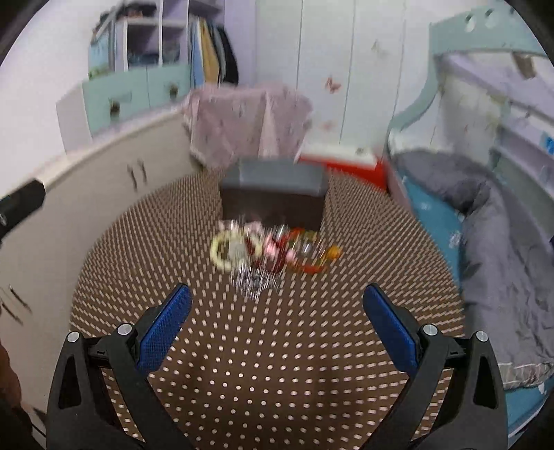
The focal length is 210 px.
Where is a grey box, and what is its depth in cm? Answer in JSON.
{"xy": [274, 197], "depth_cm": 26.8}
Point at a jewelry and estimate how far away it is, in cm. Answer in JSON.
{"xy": [270, 253], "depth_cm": 25.9}
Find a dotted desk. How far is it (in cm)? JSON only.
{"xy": [277, 363], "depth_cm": 15.9}
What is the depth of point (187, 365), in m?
0.150
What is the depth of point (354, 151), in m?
1.476
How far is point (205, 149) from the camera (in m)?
1.128
